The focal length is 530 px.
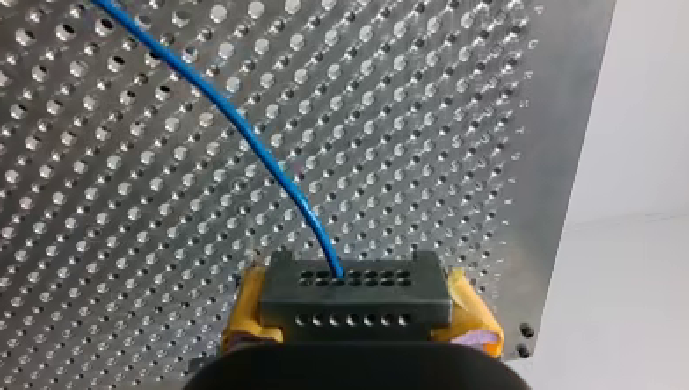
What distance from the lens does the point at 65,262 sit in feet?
1.200

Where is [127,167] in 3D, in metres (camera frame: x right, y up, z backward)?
(-0.136, 0.017, -0.333)

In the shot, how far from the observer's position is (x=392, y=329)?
0.111 metres

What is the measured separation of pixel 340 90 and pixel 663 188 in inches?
36.76

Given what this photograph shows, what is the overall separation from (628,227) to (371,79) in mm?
886

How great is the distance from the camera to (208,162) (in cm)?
34.0

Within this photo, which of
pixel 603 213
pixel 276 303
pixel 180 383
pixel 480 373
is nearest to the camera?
pixel 480 373

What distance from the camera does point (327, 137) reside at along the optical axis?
13.52 inches

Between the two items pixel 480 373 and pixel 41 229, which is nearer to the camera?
pixel 480 373

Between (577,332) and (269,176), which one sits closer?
(269,176)

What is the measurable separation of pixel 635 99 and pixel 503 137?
67.1 cm

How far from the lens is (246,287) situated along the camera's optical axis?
12.3cm

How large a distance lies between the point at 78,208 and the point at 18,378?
182 mm

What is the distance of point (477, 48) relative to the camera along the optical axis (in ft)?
1.065

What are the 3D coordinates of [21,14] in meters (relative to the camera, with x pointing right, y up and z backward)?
(-0.165, 0.092, -0.274)

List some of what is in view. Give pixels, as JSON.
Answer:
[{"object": "blue cable", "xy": [234, 118]}]

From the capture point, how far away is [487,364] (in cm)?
8.0

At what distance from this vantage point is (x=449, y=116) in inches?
13.74
